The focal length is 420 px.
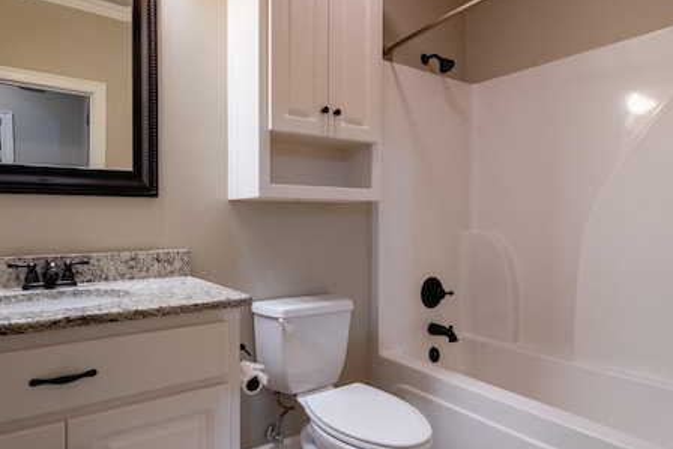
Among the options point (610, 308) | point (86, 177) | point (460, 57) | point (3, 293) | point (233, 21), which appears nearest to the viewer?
point (3, 293)

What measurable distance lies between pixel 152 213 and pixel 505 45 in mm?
2117

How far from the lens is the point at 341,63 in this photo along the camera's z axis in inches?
68.7

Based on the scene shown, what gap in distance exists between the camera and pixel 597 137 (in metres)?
2.13

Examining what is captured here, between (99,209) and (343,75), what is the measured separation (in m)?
1.07

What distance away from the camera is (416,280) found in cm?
231

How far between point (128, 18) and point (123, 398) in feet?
4.27

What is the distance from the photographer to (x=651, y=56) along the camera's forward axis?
6.46 feet

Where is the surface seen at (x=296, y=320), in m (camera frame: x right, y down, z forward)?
(-0.16, 0.38, 1.67)

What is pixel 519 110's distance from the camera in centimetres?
241

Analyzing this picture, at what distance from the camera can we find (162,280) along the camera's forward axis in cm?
149

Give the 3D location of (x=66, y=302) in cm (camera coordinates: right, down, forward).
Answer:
(-82, 24, 122)

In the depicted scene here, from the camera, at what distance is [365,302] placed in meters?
2.19

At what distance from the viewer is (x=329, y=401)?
5.03 feet

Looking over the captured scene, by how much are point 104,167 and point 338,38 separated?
1036mm

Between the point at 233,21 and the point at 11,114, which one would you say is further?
the point at 233,21

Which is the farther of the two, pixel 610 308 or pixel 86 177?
pixel 610 308

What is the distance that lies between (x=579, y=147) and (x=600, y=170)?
0.15 metres

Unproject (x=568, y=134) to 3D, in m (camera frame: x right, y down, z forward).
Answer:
(1.14, -0.45, 2.22)

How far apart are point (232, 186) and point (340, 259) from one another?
2.18 ft

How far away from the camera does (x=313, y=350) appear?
1.72m

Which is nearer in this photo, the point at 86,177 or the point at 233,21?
the point at 86,177

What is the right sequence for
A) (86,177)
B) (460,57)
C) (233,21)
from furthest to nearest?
1. (460,57)
2. (233,21)
3. (86,177)
